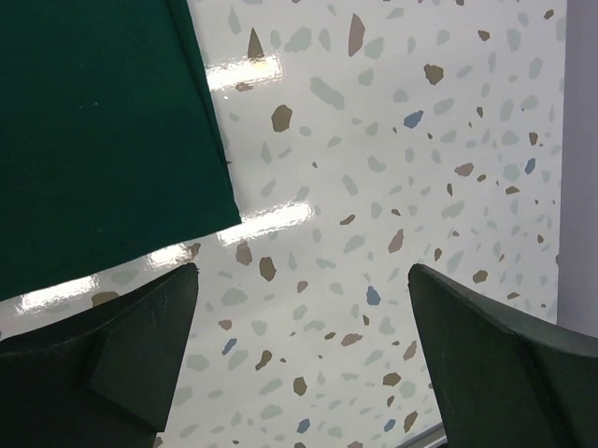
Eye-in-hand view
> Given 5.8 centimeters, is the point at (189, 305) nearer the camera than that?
no
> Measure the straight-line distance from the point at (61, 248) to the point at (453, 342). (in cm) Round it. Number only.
23
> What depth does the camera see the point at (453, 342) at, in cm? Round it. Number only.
10
